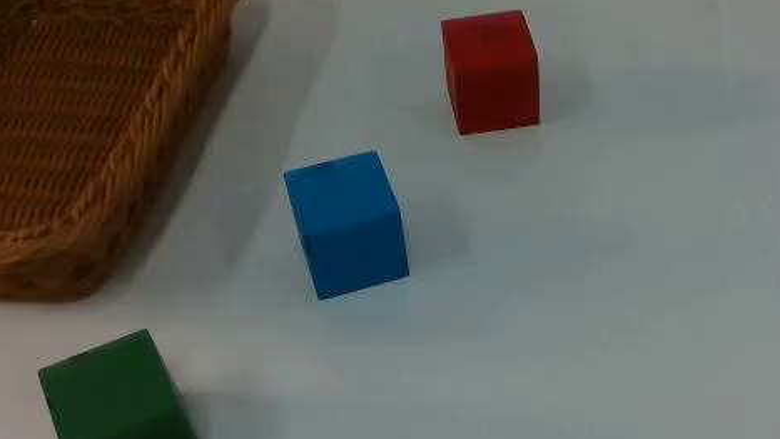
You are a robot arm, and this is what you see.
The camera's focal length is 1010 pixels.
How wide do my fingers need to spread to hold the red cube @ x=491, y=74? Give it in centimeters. 5.4 cm
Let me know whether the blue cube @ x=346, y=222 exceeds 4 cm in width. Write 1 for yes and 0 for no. 1
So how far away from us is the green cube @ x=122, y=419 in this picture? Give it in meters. 0.426 m
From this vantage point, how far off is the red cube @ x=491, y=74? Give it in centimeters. 57.9 cm
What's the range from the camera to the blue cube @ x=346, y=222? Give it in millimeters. 497 mm
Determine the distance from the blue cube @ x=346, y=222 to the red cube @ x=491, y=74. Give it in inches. 5.6 in
